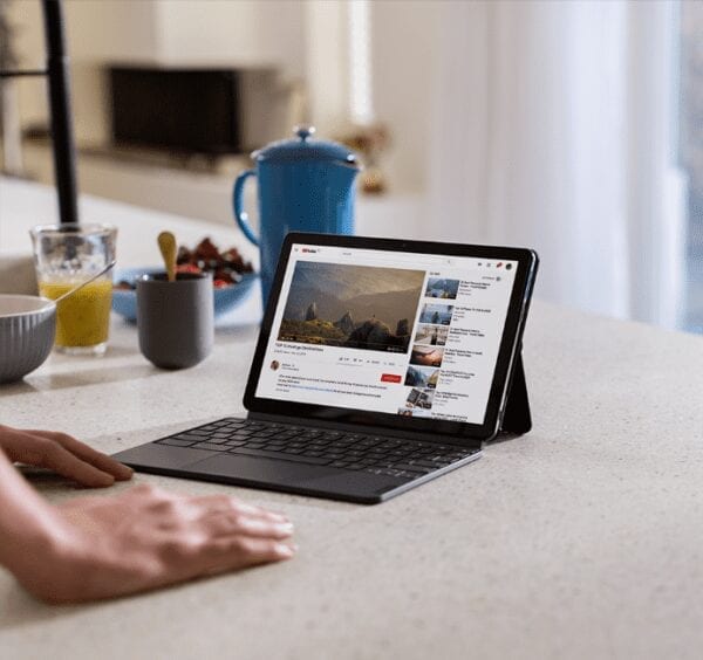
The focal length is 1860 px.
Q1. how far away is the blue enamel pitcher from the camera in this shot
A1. 1.82 m

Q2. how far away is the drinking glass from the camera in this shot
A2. 1.85 m

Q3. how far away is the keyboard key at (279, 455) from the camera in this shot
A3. 1.47 m

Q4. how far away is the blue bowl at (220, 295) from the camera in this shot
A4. 1.91 m

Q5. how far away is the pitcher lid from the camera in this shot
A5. 1.82 m

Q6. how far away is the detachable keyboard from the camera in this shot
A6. 1.48 m

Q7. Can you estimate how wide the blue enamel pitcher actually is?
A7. 0.17 m

